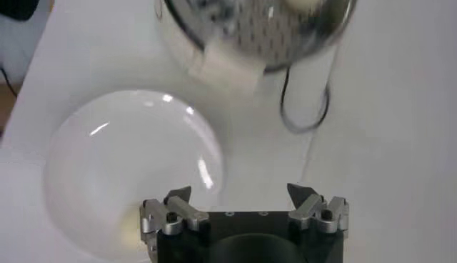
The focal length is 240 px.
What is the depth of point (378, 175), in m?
0.661
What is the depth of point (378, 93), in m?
0.656
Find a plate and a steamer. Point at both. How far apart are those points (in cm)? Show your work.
Plate: pixel (108, 179), depth ~ 42.8 cm
Steamer: pixel (250, 28), depth ~ 36.8 cm
Difference across the image ~ 35.5 cm
Depth difference = 42.8 - 36.8 = 6.0 cm
Distance = sqrt(difference across the image**2 + depth difference**2) = sqrt(35.5**2 + 6.0**2) = 36.0 cm
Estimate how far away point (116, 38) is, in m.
0.432
